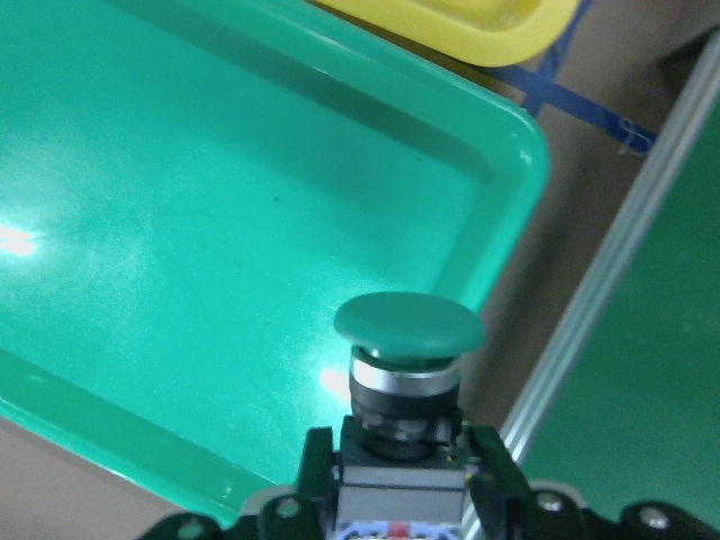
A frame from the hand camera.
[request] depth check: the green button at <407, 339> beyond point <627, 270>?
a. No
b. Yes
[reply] a
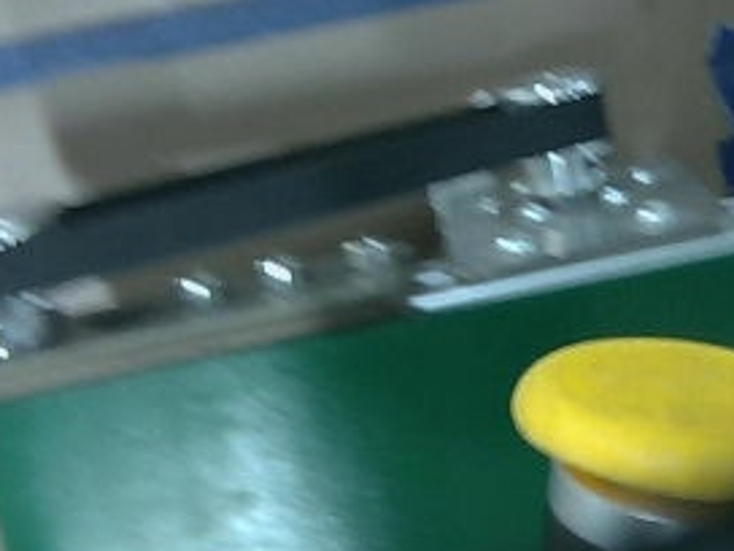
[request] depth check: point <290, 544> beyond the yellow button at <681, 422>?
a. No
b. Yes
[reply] b
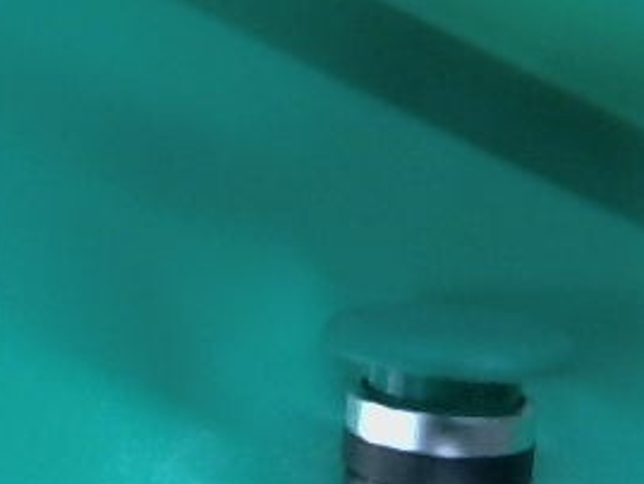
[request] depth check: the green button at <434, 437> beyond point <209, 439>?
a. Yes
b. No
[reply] b
